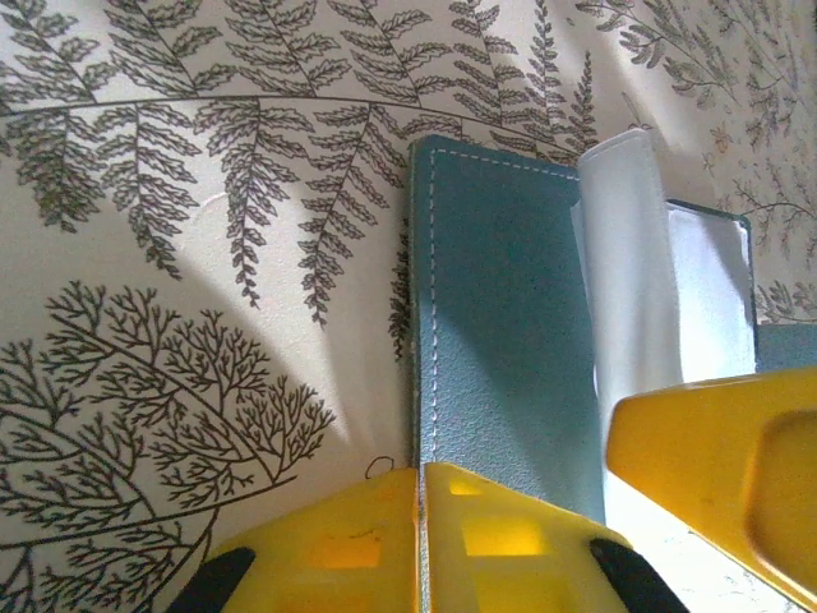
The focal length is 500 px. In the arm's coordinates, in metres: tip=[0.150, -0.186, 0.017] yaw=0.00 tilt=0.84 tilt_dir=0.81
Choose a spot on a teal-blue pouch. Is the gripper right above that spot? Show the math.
Teal-blue pouch: pixel (511, 319)
Where the gripper would land: (406, 484)
Error right in the image ≈ 0.024 m
Error up in the image ≈ 0.033 m
Image right, in the arm's axes = (cos(yaw), sin(yaw)) = (cos(0.00), sin(0.00)) = (1.000, 0.000)
Image up, in the arm's axes = (-sin(yaw), cos(yaw)) = (0.000, 1.000)
Move = error right * image right + error up * image up = 0.024 * (1.000, 0.000) + 0.033 * (0.000, 1.000) = (0.024, 0.033) m
Goal = tip + move = (0.150, -0.186) + (0.024, 0.033) = (0.174, -0.153) m
Length of the move = sqrt(0.024^2 + 0.033^2) = 0.041 m
Lined up (within 0.02 m)? 0.041 >= 0.02, so no
